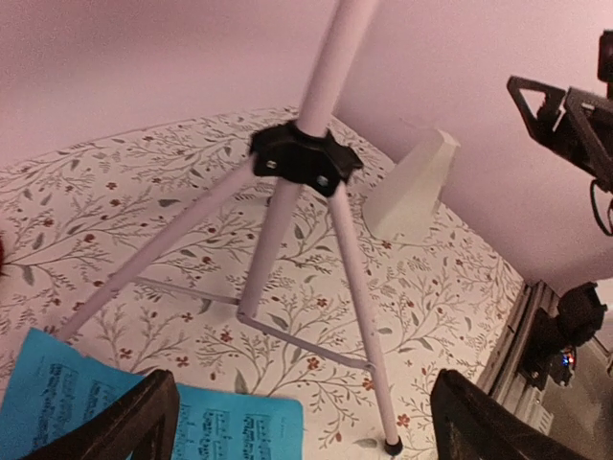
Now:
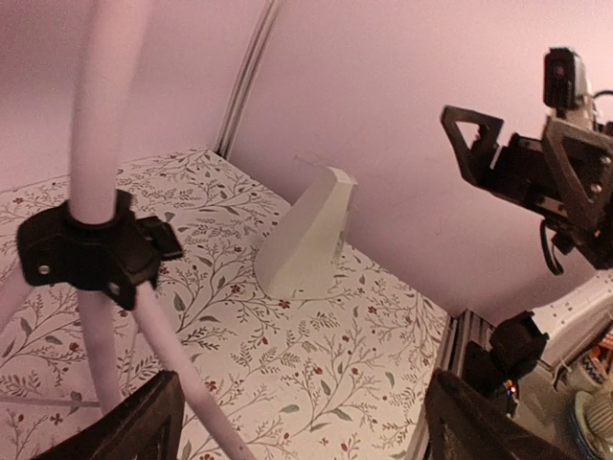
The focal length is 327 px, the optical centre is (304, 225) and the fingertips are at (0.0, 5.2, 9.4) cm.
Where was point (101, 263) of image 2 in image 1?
[316, 163]
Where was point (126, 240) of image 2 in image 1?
[333, 151]
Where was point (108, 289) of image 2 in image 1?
[315, 182]
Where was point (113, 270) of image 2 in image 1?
[325, 167]
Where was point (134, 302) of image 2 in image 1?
[334, 191]
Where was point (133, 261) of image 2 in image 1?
[340, 162]
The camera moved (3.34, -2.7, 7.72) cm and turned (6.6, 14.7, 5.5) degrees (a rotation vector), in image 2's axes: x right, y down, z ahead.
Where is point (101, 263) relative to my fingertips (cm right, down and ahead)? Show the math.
Match in image 1: (316, 163)
Lens distortion: too large to triangulate
Depth: about 10.6 cm
Right of the camera: about -7.6 cm
Down from the camera: about 1.4 cm
Offset = (right, down, depth) - fingertips = (-7.6, 1.4, 10.6) - (0.0, 5.2, 9.4) = (-7.6, -3.8, 1.2) cm
Between the fingers? no
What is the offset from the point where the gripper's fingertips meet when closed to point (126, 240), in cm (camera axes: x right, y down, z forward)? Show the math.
Match in image 1: (333, 151)
Lens distortion: too large to triangulate
Depth: about 11.1 cm
Right of the camera: about -6.7 cm
Down from the camera: about 0.5 cm
Offset = (right, down, depth) - fingertips = (-6.7, 0.5, 11.1) - (0.0, 5.2, 9.4) = (-6.7, -4.7, 1.7) cm
Between the fingers? no
